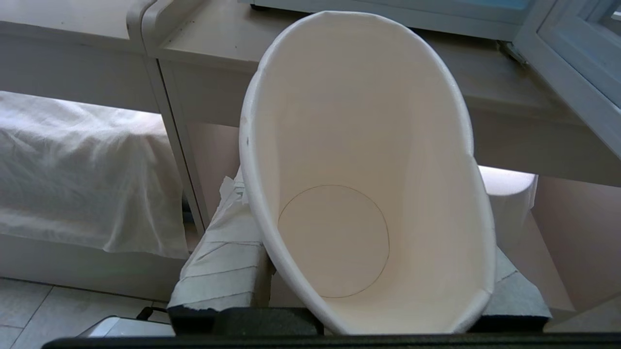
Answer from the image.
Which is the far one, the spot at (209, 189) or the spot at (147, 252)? The spot at (147, 252)
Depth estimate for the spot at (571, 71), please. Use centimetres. About 29.1 centimetres
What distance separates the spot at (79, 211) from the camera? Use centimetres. About 71.2 centimetres
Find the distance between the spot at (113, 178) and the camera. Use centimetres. About 66.4 centimetres
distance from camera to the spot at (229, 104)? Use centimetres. About 38.9 centimetres
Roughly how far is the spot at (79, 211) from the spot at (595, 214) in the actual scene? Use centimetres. About 115.6 centimetres
